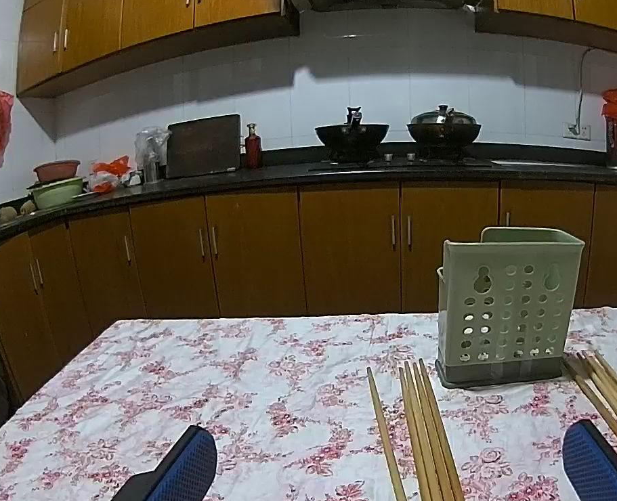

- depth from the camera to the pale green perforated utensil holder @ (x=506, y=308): 14 inches
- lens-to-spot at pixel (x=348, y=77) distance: 79 inches
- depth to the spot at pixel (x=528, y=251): 13 inches
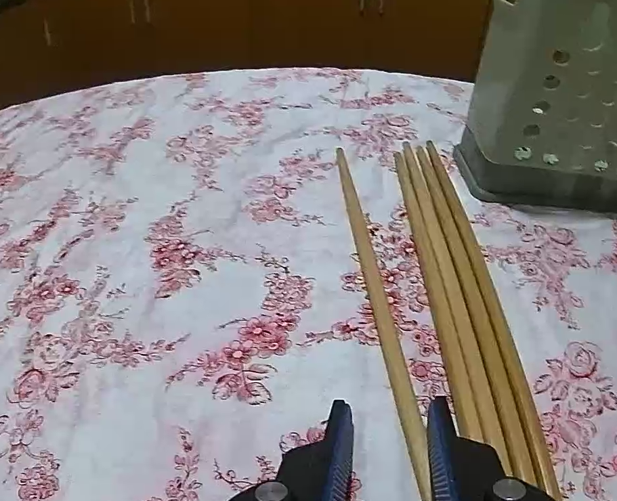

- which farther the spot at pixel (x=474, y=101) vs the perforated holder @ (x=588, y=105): the spot at pixel (x=474, y=101)
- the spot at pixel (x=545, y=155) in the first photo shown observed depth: 75 inches
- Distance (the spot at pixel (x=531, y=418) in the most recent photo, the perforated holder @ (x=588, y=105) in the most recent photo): 6 inches
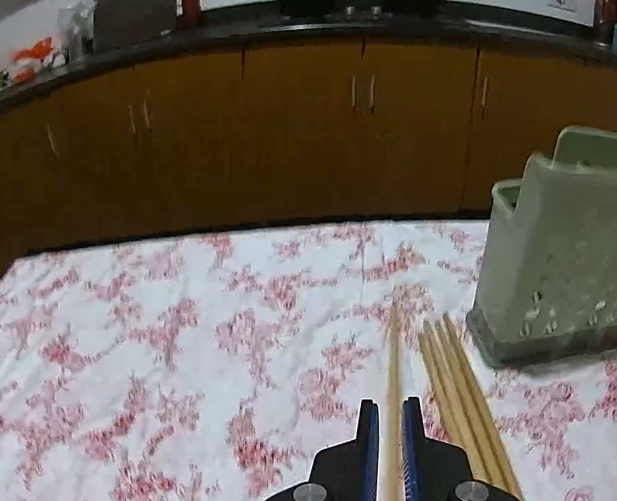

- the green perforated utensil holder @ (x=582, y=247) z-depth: 8 inches
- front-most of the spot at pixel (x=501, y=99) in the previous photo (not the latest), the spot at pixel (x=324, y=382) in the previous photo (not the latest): the spot at pixel (x=324, y=382) in the previous photo (not the latest)
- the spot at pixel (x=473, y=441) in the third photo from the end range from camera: 11 inches
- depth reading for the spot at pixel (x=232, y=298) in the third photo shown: 13 inches
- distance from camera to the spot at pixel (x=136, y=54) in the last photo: 48 inches
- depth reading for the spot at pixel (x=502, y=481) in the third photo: 7 inches
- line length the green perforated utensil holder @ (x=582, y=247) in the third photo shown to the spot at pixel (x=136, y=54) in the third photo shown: 57 inches
